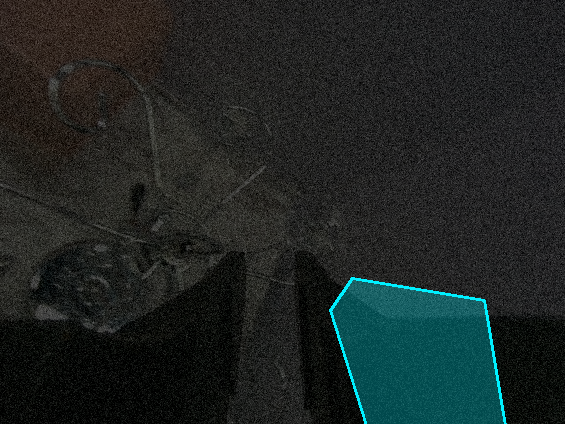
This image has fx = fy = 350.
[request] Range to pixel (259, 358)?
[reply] 585 mm
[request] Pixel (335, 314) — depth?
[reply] 81 mm
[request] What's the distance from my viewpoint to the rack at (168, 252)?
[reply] 222 mm
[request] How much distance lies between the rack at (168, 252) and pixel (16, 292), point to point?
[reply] 330 mm
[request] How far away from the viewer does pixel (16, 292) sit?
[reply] 420 mm
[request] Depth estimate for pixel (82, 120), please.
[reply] 365 mm
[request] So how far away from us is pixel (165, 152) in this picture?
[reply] 593 mm
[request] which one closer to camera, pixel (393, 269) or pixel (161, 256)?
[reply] Pixel (161, 256)
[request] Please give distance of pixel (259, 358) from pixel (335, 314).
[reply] 554 mm
